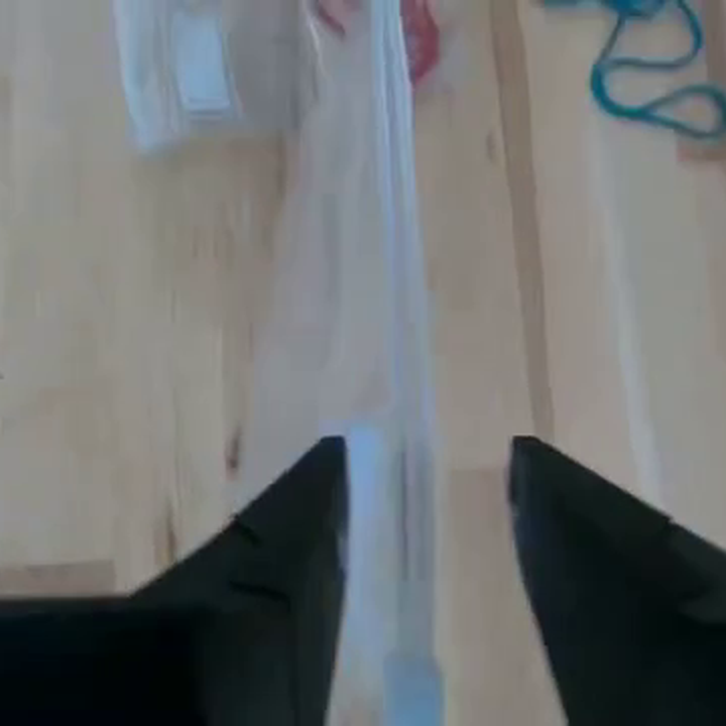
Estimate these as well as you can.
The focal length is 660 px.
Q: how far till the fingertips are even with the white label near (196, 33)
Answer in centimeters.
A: 23.4 cm.
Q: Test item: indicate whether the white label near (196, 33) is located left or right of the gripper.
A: Left.
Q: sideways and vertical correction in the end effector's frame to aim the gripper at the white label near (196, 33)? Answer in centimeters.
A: 9.5 cm left / 9.1 cm up.
